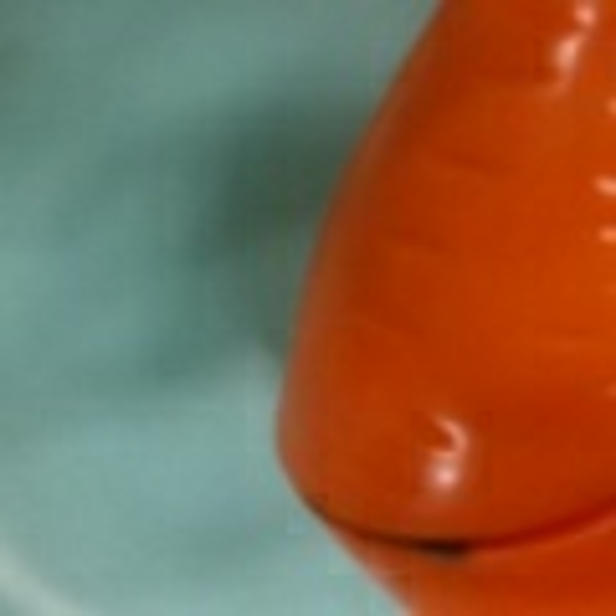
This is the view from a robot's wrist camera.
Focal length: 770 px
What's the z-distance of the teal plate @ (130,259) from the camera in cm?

8.5

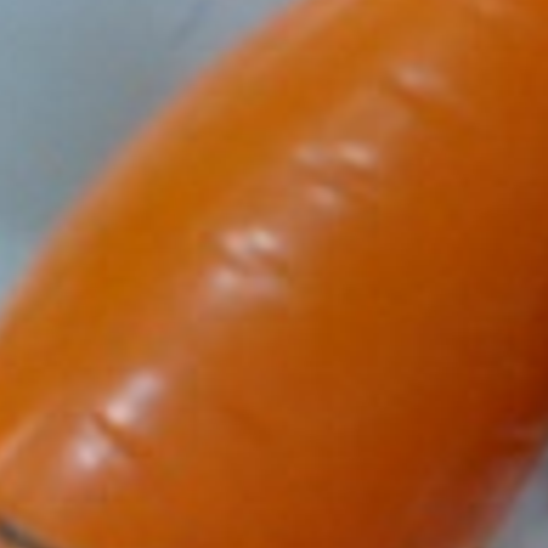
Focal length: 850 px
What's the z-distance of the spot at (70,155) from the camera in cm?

7.4

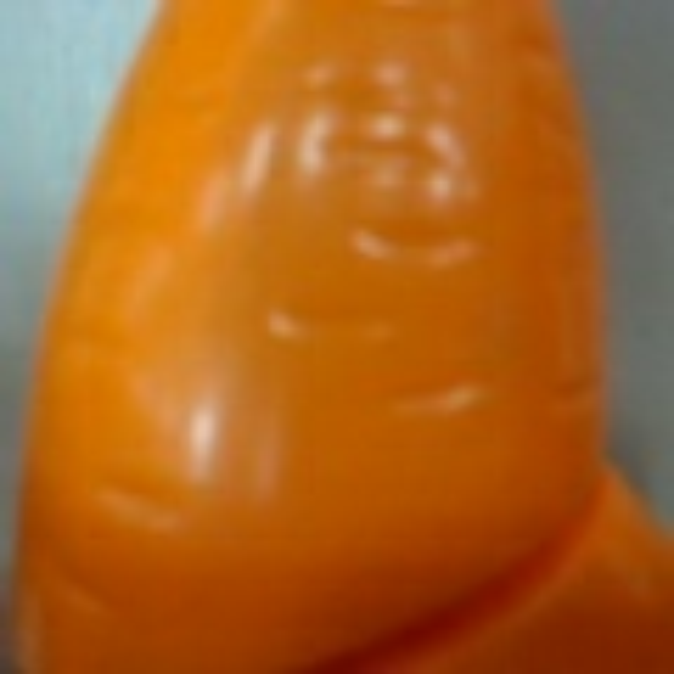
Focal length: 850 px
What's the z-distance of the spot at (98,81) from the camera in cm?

6.6

